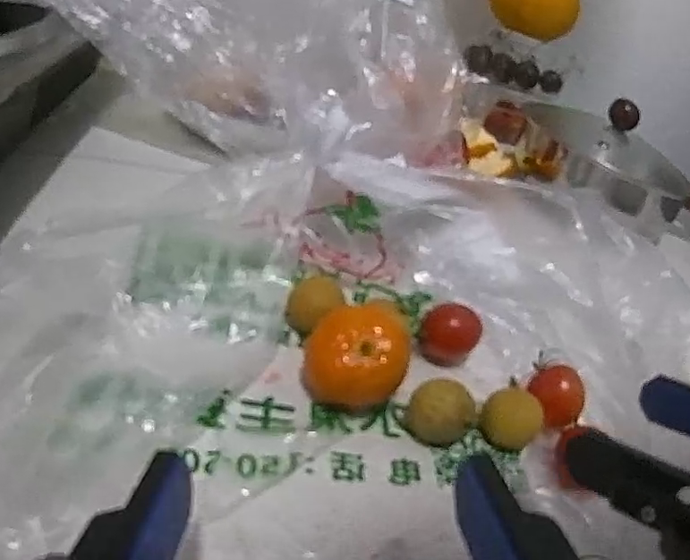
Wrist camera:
### Give the 3D distance separating the spot at pixel (418,105) and the spot at pixel (418,284). Report lengths in mm.
154 mm

### Give the 3D distance separating the spot at pixel (64,376) and the spot at pixel (310,15). Report lengths in mm.
248 mm

### Give the 3D distance separating the spot at pixel (132,159) and the spot at pixel (132,242). Report lengths in mm.
145 mm

### What distance is the spot at pixel (64,376) from the camera at in mm?
187 mm

### Tell me which of the spot at pixel (132,242) and the spot at pixel (310,15) is more distant from the lens.
the spot at pixel (310,15)

### Estimate the camera's range to the spot at pixel (418,105). Report lengths in mm.
359 mm

